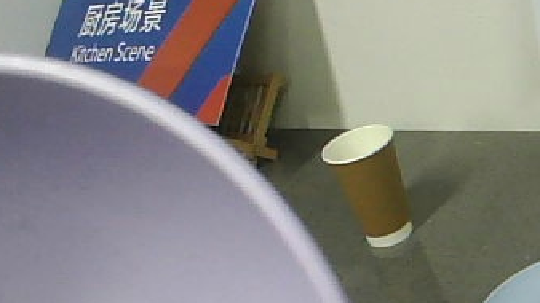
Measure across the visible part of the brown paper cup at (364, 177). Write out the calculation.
Real size ~ 14.6 cm
Edge pixels: (354, 129), (379, 246)
Apparent size = sqrt((379 - 354)**2 + (246 - 129)**2) = 120 px
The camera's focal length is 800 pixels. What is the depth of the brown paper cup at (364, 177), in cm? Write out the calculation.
Distance from the camera = focal length * real size / apparent size = 800 * 14.6 / 120 = 97.3 cm
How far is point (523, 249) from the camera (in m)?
0.87
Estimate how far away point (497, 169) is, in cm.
104.9
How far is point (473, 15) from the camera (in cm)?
105.7
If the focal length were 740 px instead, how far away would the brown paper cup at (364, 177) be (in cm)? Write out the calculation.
Distance from the camera = focal length * real size / apparent size = 740 * 14.6 / 120 = 90.0 cm
